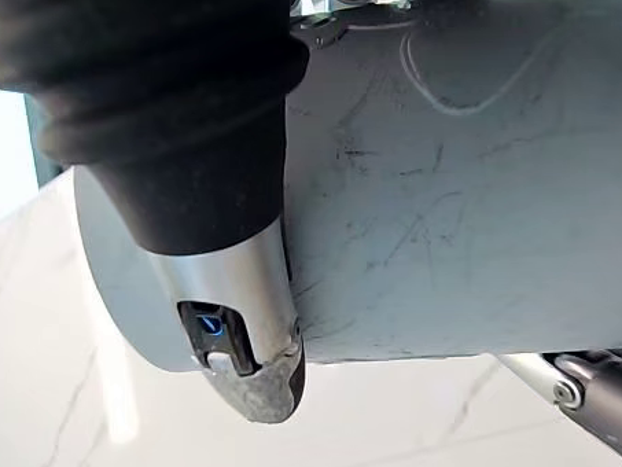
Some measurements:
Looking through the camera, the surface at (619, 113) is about 8 centimeters away.
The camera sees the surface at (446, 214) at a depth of 8 centimeters.
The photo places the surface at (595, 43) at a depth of 9 centimeters.
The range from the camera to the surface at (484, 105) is 8 centimeters.
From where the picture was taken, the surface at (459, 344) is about 10 centimeters away.
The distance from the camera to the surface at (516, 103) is 8 centimeters.
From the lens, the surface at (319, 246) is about 8 centimeters away.
